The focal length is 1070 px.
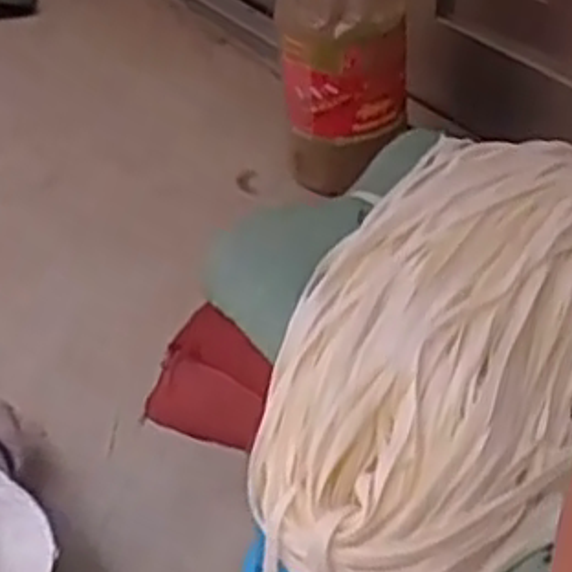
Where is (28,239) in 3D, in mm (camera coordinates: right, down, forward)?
(-326, -61, 1389)

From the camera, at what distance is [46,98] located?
1.61 m

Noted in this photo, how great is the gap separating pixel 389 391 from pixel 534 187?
0.20 m

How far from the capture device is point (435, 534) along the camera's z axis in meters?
0.54

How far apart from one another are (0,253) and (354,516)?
0.93m

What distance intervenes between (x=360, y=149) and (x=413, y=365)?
77.4 centimetres

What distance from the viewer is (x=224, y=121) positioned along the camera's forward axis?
5.065 feet

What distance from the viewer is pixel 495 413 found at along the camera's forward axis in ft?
1.84

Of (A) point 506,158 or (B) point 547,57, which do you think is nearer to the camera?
(A) point 506,158

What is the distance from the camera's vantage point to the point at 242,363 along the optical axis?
2.259 ft

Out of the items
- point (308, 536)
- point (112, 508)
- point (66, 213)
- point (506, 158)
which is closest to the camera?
point (308, 536)

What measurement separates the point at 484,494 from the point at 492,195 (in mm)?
223

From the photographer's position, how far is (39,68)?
65.73 inches

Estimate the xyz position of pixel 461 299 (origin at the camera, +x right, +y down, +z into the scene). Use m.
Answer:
(0.100, 0.008, 0.609)

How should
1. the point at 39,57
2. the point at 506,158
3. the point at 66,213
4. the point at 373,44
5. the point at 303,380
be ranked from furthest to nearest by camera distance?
the point at 39,57
the point at 66,213
the point at 373,44
the point at 506,158
the point at 303,380

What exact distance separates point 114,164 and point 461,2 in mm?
519

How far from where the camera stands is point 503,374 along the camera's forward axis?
0.58 metres

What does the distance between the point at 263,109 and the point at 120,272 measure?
1.209 ft

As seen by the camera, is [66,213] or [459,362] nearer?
[459,362]

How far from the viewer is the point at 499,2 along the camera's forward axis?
1.31 metres

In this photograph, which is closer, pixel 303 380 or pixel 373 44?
pixel 303 380

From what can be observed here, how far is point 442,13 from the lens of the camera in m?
1.37

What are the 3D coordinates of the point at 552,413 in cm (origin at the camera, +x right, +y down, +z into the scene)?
(14.2, 6.8, 57.2)
